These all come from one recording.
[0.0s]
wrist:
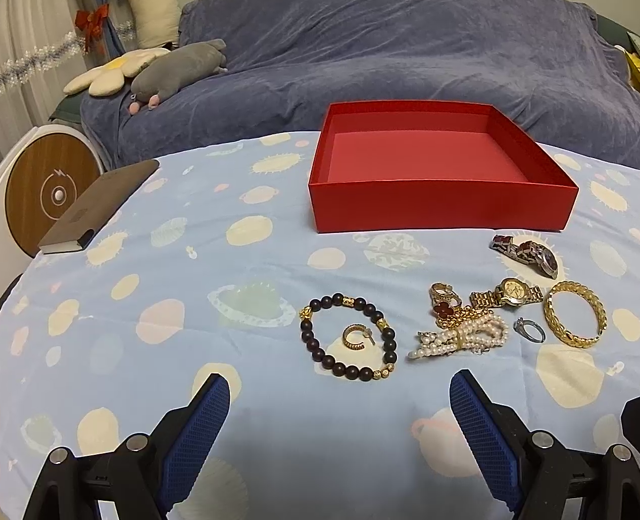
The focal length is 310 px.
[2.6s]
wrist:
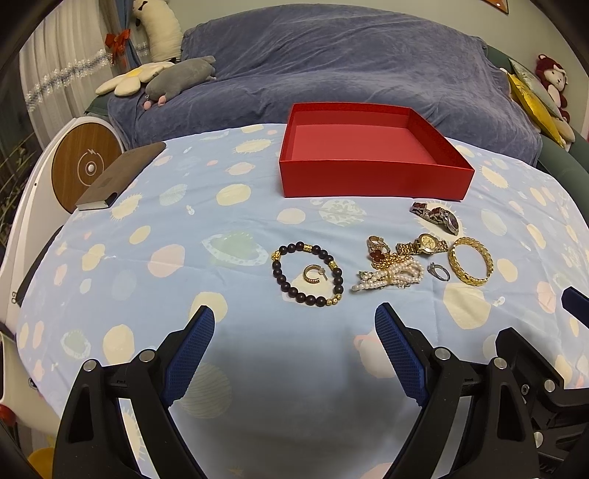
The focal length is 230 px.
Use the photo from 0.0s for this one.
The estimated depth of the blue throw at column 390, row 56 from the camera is 925 mm.
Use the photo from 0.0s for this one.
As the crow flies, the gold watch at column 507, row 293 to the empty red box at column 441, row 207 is 89 mm.
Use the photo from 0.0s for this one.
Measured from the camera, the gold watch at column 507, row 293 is 186 mm away.
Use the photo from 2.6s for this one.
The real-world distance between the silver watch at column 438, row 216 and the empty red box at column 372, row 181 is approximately 86 mm.
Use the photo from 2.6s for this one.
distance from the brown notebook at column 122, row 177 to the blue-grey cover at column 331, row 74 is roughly 921 mm
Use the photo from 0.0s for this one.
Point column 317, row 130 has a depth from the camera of 842 mm.
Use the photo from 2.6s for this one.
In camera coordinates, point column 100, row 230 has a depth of 265 mm.
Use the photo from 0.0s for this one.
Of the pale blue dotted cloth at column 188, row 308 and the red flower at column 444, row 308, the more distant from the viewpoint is the pale blue dotted cloth.
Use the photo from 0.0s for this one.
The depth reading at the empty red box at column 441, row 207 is 240 mm.
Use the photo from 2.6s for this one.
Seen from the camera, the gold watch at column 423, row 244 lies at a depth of 193 mm.
